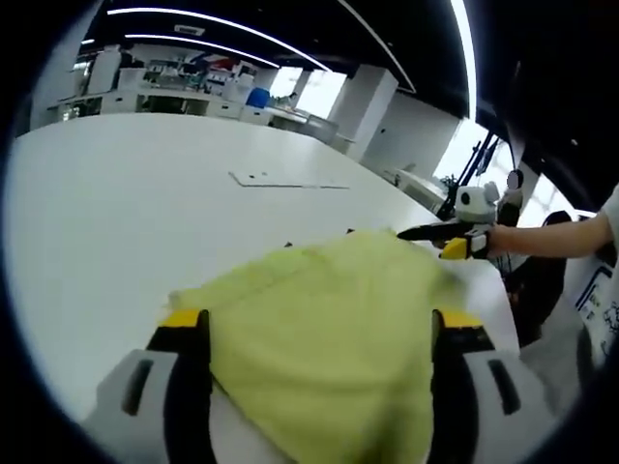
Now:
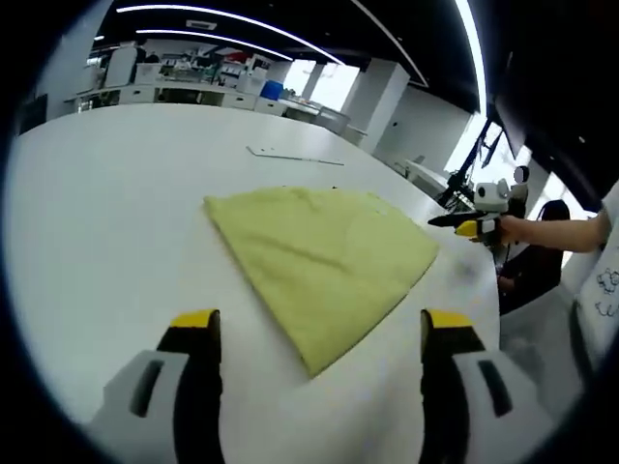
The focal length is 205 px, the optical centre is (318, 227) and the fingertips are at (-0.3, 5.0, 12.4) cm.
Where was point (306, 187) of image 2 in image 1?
[318, 240]
